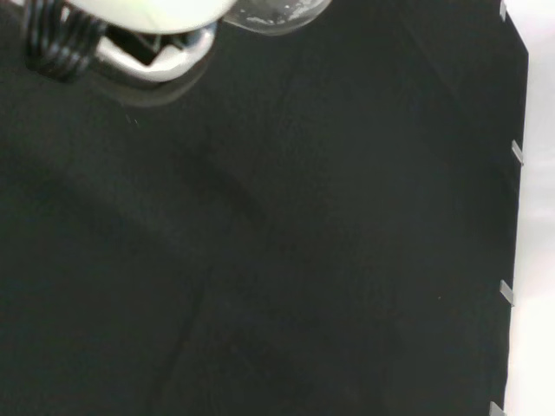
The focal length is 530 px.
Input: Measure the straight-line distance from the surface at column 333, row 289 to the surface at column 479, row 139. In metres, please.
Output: 0.417m
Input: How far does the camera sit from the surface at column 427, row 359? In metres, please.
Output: 0.566m
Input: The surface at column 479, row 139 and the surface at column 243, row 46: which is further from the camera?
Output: the surface at column 479, row 139
